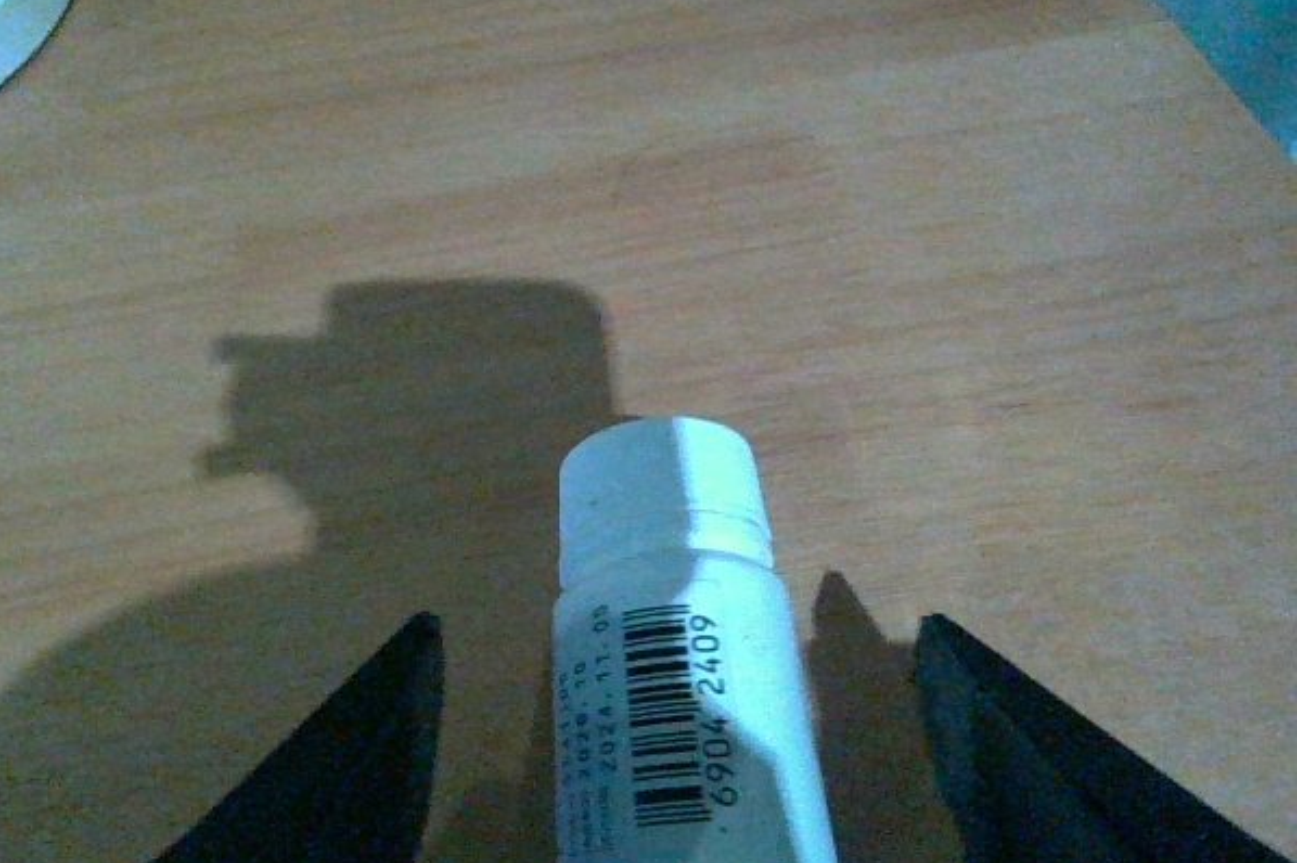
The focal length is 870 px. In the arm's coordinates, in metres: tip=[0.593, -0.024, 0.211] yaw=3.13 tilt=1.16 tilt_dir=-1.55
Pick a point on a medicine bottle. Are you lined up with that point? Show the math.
Medicine bottle: pixel (690, 681)
Going straight down, the gripper lands at: (671, 646)
Offset right in the image ≈ 0.002 m
Offset up in the image ≈ -0.006 m
Image right, in the arm's axes = (cos(yaw), sin(yaw)) = (cos(3.13), sin(3.13)) = (-1.000, 0.012)
Image up, in the arm's axes = (-sin(yaw), cos(yaw)) = (-0.012, -1.000)
Move = offset right × image right + offset up × image up = 0.002 × (-1.000, 0.012) + (-0.006) × (-0.012, -1.000) = (-0.002, 0.006) m
New position = tip + move = (0.593, -0.024) + (-0.002, 0.006) = (0.591, -0.018) m
Length of the move = √((-0.002)² + 0.006²) = 0.006 m
Lined up (within 0.02 m)? 0.006 < 0.02, so yes
